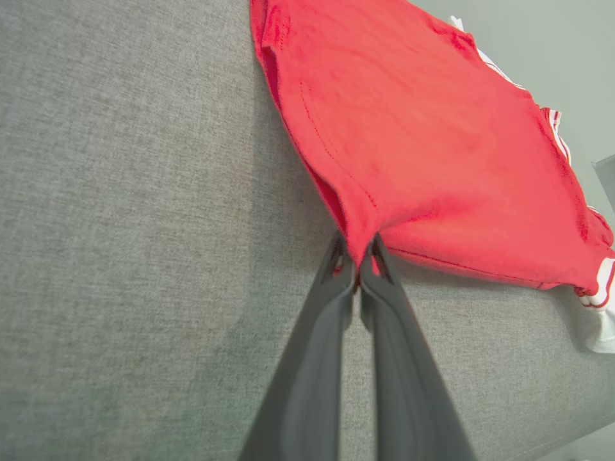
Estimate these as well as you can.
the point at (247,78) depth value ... 17 cm
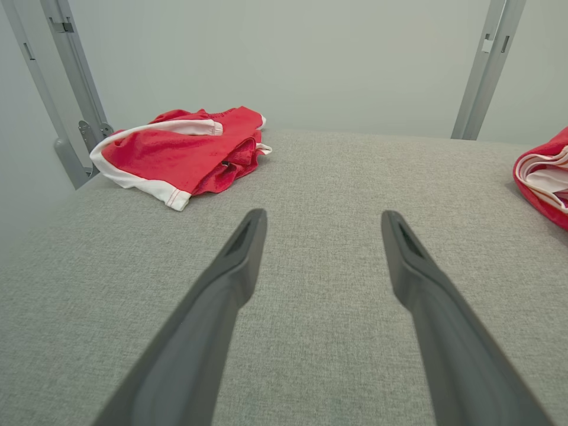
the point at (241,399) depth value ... 17 cm
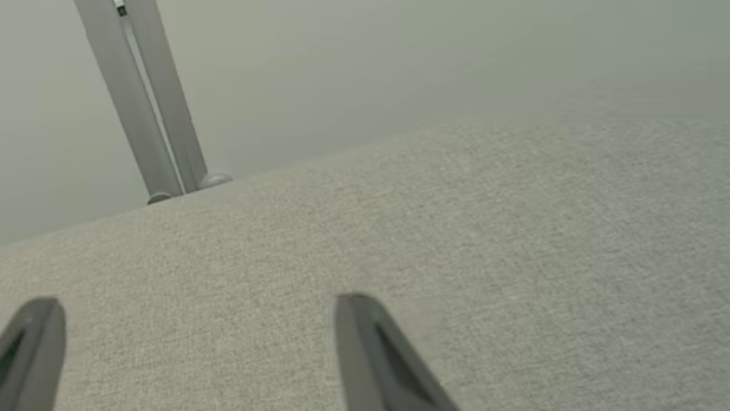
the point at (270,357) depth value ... 29 cm
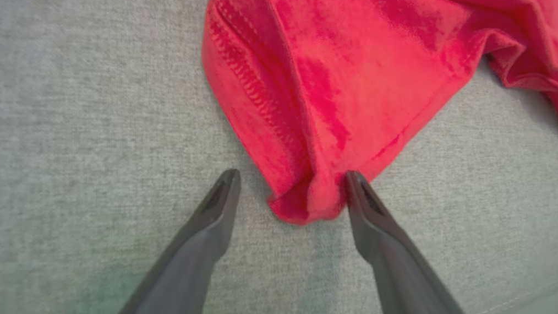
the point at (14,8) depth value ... 8 cm
